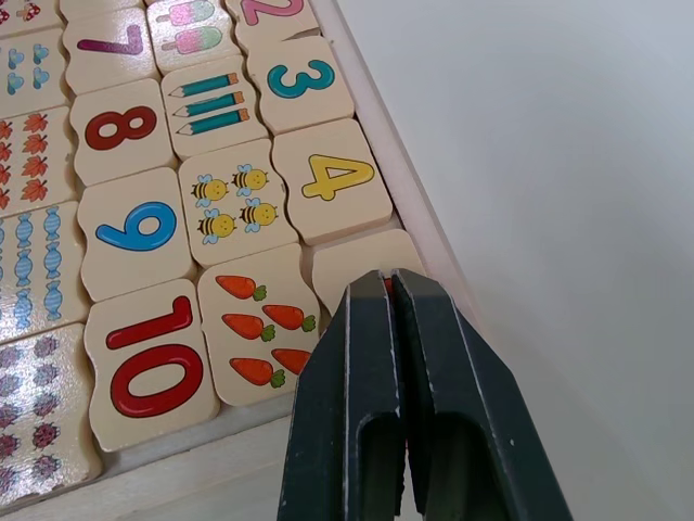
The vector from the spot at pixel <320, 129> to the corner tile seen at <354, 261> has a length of 44 millimetres.
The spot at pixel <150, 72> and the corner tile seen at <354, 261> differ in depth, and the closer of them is the corner tile seen at <354, 261>.
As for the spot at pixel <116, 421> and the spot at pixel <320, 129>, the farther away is the spot at pixel <320, 129>.
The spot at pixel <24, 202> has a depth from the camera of 119 millimetres.
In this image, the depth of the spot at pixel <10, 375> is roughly 100 millimetres.
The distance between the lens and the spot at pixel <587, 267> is 114 millimetres.
